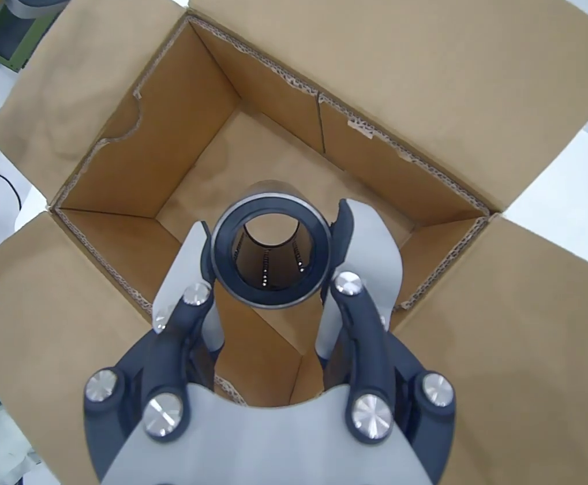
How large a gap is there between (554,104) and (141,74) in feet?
1.036

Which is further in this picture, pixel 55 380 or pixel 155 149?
pixel 155 149

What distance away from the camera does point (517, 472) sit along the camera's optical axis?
151 millimetres

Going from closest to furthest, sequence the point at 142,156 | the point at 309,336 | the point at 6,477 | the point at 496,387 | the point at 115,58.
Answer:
1. the point at 496,387
2. the point at 115,58
3. the point at 142,156
4. the point at 309,336
5. the point at 6,477

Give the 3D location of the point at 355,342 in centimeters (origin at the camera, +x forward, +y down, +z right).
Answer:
(7.6, 2.7, 1.6)

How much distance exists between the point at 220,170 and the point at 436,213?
0.915 feet

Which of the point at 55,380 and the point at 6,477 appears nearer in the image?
the point at 55,380

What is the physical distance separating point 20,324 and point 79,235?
88 mm

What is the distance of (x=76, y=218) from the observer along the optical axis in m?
0.261

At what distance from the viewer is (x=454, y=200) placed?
0.203 meters

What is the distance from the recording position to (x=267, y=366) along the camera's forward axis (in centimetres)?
29.2

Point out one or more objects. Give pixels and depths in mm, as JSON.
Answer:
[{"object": "hollow metal cylinder", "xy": [266, 299], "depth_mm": 111}]

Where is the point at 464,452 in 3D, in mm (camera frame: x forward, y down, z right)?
(166, 128, 103)

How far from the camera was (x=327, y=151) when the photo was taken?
0.326m

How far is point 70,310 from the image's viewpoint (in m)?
0.220

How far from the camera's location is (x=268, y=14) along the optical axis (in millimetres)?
195

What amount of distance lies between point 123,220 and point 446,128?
0.354m

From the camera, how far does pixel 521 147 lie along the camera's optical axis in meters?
0.164
